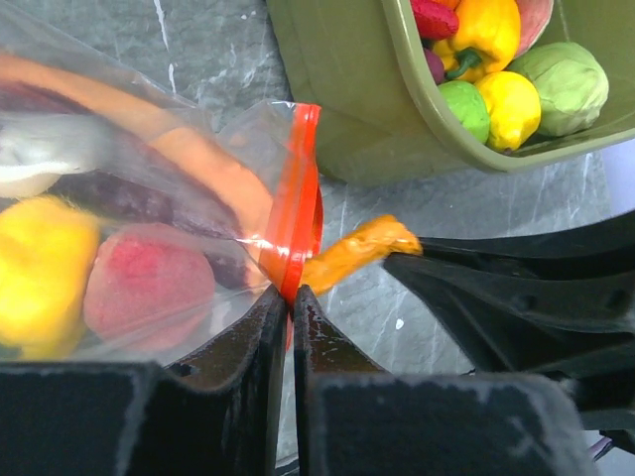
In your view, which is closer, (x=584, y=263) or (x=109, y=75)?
(x=584, y=263)

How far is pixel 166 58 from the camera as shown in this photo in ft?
1.044

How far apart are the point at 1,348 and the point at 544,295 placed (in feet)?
0.788

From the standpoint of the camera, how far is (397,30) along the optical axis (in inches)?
8.46

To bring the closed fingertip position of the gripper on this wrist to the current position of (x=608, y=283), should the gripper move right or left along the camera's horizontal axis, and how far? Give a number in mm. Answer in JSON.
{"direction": "right", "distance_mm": 103}

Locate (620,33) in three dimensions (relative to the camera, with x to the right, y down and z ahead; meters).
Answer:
(0.311, -0.210, 0.443)

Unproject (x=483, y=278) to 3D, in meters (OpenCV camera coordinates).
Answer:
(0.069, 0.017, 0.178)

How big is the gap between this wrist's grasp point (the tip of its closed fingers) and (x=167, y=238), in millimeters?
118

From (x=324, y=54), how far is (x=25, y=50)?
0.193 metres

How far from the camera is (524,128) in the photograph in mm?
376

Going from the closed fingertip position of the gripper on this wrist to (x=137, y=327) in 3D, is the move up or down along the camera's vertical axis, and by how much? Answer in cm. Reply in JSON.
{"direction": "down", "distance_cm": 2.8}

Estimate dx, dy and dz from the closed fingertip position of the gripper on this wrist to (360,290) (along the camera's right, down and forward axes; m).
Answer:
(0.048, 0.029, 0.240)

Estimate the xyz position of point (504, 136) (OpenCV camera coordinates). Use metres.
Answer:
(0.159, -0.086, 0.367)

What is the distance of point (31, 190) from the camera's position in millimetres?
224

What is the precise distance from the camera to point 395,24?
0.215m

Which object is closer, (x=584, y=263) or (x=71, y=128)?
(x=584, y=263)

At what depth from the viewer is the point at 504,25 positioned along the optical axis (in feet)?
1.244

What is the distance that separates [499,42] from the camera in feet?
1.243

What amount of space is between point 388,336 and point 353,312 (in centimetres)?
4.6

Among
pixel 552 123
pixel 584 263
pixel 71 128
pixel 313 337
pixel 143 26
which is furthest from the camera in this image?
pixel 552 123

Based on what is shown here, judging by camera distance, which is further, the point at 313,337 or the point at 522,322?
the point at 522,322

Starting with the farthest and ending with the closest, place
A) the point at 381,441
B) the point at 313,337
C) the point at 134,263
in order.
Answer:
the point at 134,263 → the point at 313,337 → the point at 381,441

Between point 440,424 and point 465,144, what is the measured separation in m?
0.216

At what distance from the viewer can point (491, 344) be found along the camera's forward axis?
0.631 ft

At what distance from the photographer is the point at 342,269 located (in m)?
0.203

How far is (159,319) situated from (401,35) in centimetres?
19.0

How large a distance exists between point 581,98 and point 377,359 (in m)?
0.314
